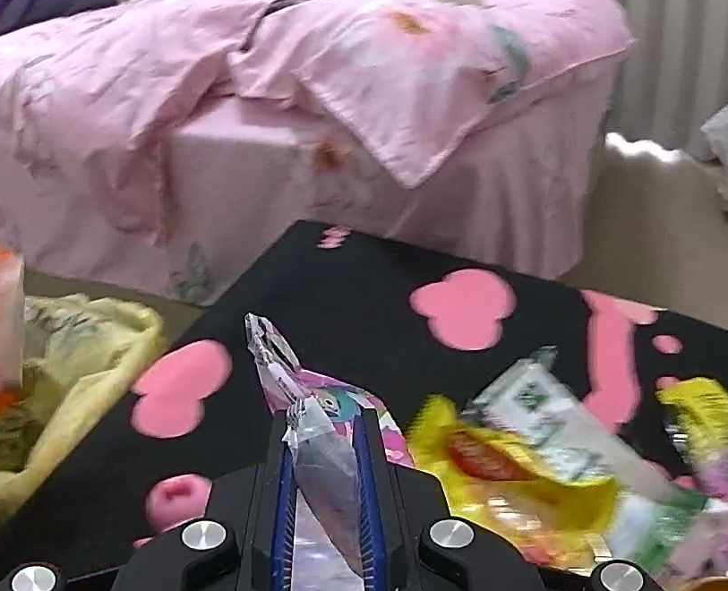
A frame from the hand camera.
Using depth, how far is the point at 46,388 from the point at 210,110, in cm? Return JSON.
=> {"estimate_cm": 37.4}
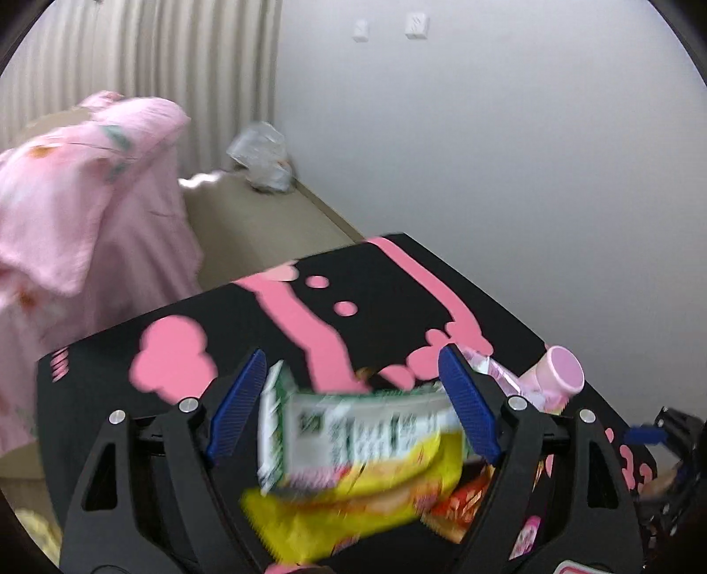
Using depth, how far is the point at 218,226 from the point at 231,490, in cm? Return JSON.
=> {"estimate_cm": 132.2}
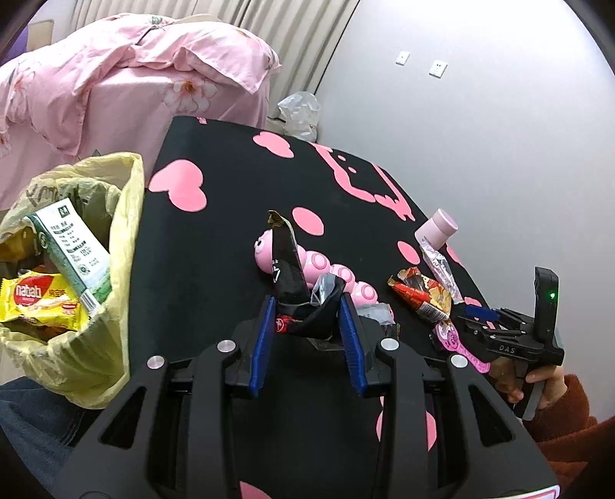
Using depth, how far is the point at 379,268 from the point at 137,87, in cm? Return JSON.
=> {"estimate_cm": 52.2}
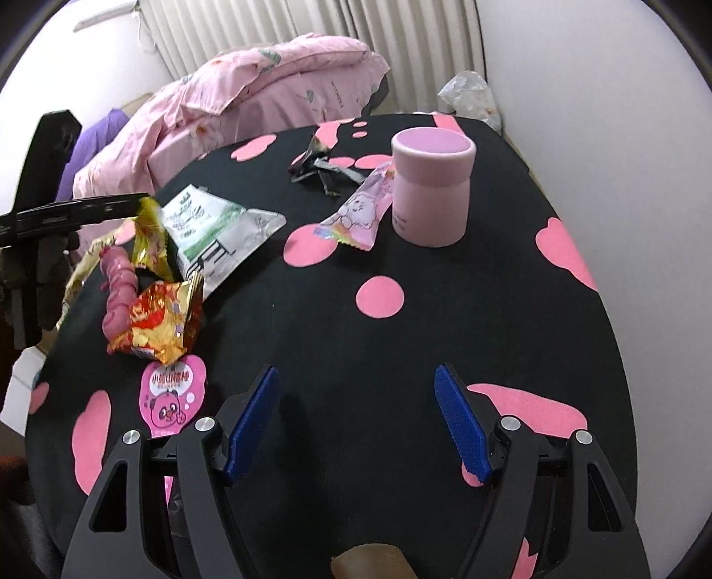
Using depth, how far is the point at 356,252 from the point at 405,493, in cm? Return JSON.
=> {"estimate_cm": 14.2}
